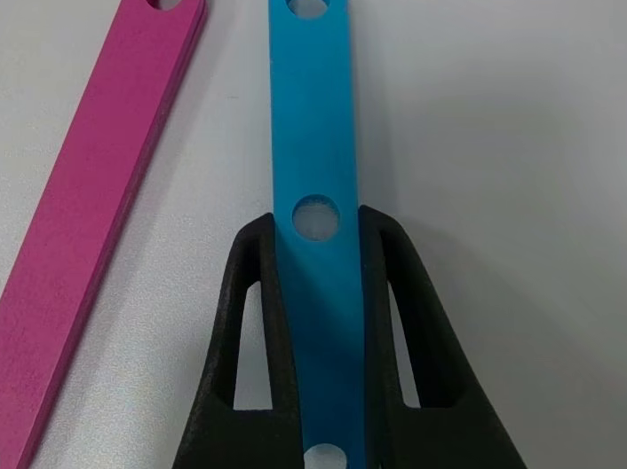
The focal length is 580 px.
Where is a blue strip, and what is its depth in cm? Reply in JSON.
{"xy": [313, 108], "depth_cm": 12.8}
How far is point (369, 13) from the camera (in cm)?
14.0
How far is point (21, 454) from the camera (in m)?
0.124
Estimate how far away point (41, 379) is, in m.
0.125
